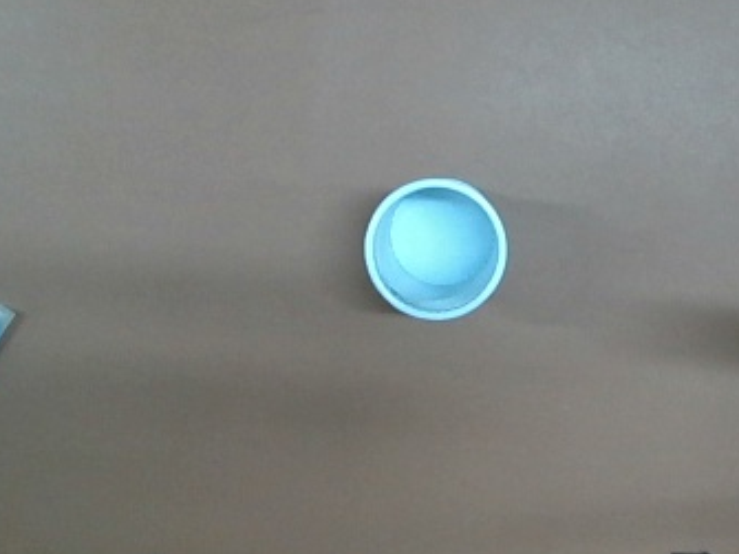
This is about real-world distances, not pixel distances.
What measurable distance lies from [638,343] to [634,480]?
10.8 cm

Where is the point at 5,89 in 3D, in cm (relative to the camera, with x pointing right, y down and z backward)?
(-26.5, -13.9, -66.0)

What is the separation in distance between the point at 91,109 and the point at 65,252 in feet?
0.358

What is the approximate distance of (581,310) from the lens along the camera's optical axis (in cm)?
62.8

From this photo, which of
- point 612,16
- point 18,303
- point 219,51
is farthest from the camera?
point 18,303

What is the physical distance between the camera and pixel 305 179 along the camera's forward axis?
25.23 inches

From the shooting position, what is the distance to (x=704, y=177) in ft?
1.981

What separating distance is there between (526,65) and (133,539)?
0.473 m

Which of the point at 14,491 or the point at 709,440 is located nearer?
the point at 709,440

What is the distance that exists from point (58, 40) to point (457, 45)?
0.292 meters

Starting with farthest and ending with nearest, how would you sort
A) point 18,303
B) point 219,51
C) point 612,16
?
point 18,303
point 219,51
point 612,16

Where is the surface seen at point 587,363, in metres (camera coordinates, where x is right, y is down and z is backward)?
(0.166, 0.065, -0.633)

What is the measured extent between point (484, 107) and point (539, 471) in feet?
0.916

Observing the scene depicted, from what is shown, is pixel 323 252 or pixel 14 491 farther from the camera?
pixel 14 491

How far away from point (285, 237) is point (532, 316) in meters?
0.194

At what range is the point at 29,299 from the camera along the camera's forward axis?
2.229 ft

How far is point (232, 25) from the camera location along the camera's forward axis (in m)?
0.632

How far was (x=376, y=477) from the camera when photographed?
26.20 inches

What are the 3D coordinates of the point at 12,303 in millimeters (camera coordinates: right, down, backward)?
(-267, 19, -682)

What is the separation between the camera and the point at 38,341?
68.3cm

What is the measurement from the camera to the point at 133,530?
27.38 inches

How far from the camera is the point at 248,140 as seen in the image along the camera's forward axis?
0.642 m
